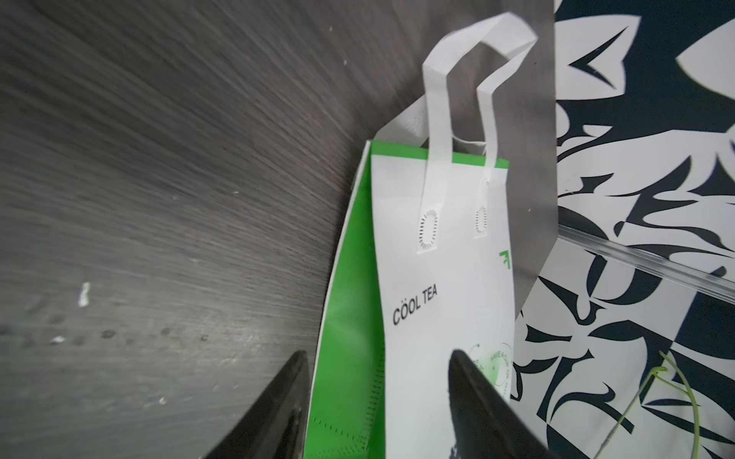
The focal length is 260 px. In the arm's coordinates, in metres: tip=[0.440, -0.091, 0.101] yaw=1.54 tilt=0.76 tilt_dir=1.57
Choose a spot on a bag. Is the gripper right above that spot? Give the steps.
Bag: pixel (427, 198)
Where the gripper would land: (280, 269)
Offset right in the picture: about 0.092 m
Offset up in the picture: about 0.025 m
Picture right, in the arm's axes = (cos(yaw), sin(yaw)) = (cos(1.54), sin(1.54)) = (0.031, 1.000)
Picture up, in the arm's axes = (-sin(yaw), cos(yaw)) = (-1.000, 0.031)
Move = offset right * picture right + offset up * picture up = 0.092 * (0.031, 1.000) + 0.025 * (-1.000, 0.031) = (-0.022, 0.093) m
Goal = tip + move = (0.440, -0.091) + (-0.022, 0.093) = (0.418, 0.002) m
Length of the move = sqrt((-0.022)^2 + 0.093^2) = 0.096 m
Lined up (within 0.02 m)? 0.096 >= 0.02, so no
